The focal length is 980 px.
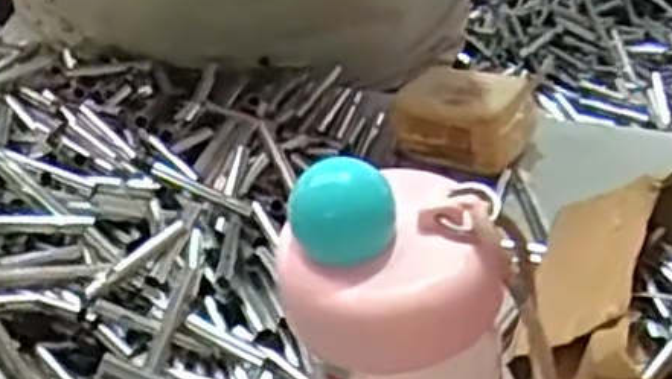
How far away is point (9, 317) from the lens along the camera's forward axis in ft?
1.580

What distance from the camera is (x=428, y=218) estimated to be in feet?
1.296

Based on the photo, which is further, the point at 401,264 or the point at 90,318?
the point at 90,318

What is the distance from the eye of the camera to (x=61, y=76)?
0.696m

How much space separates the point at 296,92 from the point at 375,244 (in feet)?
1.091

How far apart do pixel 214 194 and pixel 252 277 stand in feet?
0.205

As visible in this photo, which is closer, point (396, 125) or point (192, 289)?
point (192, 289)

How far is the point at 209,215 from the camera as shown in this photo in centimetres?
59.1

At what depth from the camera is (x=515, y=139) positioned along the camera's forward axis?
617 mm

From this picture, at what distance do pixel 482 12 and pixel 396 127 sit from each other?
16.08 inches

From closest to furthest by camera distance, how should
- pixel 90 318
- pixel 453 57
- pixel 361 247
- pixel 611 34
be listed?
pixel 361 247 → pixel 90 318 → pixel 453 57 → pixel 611 34

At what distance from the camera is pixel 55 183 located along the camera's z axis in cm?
55.3

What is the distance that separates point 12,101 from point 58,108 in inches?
1.34

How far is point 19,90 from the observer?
65.3cm

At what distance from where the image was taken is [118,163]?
58.6 cm

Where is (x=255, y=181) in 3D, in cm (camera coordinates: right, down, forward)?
(-5.2, -0.5, 62.6)

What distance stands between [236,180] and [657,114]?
52.3cm

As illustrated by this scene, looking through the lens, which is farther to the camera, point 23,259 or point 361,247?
point 23,259

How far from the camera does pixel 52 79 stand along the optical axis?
2.254 ft

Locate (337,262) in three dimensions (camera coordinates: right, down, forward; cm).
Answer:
(0.0, 2.9, 38.7)

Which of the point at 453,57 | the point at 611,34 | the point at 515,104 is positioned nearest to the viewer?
the point at 515,104

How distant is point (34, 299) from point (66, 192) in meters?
0.079

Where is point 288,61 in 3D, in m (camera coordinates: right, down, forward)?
(-0.036, -0.096, 0.732)
